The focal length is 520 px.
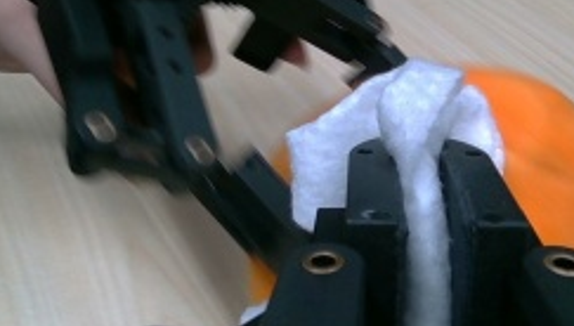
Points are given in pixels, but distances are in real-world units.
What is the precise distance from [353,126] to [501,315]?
4.8 cm

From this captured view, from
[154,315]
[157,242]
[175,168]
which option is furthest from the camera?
[157,242]

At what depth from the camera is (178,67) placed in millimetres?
137

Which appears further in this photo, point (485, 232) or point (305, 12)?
point (305, 12)

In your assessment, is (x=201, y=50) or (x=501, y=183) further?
(x=201, y=50)

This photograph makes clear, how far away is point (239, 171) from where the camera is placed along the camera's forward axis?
12.9cm

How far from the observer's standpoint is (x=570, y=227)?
0.342ft

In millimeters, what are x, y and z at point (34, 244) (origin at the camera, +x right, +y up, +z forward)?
(-110, -36, 246)

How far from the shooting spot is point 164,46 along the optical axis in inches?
5.42

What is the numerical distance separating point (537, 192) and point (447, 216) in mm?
35

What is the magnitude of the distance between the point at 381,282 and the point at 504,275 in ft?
0.057

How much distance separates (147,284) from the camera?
0.231 m

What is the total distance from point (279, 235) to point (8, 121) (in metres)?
0.230

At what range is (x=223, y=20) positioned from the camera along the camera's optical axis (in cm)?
36.7

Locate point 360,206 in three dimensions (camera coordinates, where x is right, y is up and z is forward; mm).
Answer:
(11, -6, 76)

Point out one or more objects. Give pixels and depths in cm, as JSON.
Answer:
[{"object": "folded white wipe", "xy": [419, 142], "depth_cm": 9.1}]

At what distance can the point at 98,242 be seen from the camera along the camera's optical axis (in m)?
0.246

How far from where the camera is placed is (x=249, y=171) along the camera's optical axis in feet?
0.428
